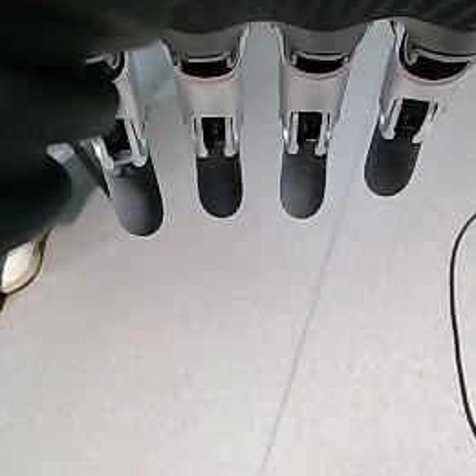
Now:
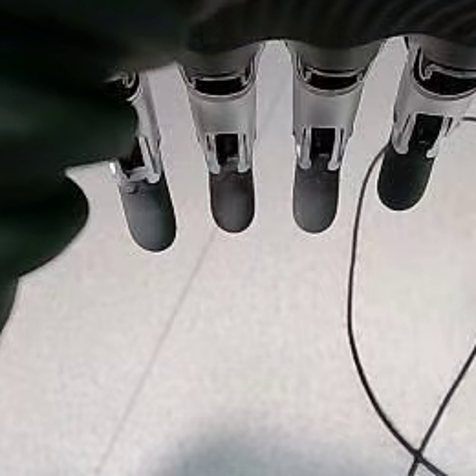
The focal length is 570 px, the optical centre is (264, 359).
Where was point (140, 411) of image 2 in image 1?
out of view
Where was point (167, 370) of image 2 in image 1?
out of view
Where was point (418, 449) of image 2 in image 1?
out of view
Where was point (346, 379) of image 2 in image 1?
out of view
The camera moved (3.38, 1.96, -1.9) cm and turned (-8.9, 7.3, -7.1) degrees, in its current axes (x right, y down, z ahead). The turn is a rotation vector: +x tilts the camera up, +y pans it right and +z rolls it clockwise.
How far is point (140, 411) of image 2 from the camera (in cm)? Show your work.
Match in image 1: out of view, so can't triangulate
Depth by eye: about 58.5 cm
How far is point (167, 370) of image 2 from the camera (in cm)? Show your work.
Match in image 1: out of view, so can't triangulate
Depth by eye: about 60.1 cm
